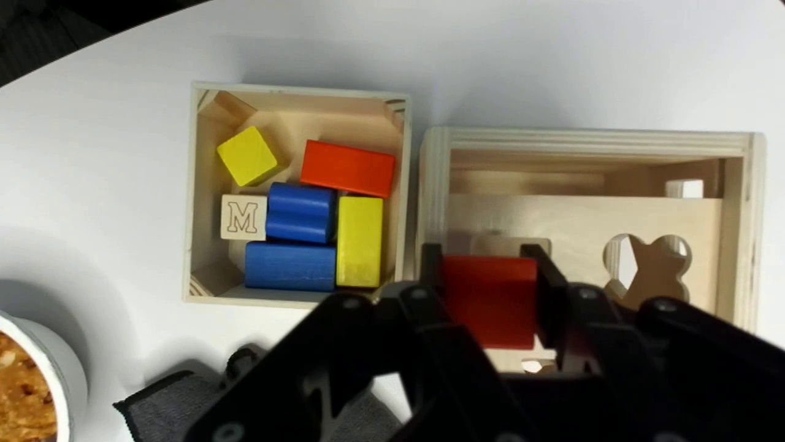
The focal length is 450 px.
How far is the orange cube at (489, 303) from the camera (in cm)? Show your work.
Actual span ~ 3.0 cm
Opposite edges: (489, 256), (489, 348)
Span in pixels = 348 - 256 = 92 px
Depth = focal length * actual span / span in pixels = 450 * 3.0 / 92 = 14.7 cm
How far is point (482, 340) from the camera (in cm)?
14.9
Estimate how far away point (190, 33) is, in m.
0.323
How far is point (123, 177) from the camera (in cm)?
32.9
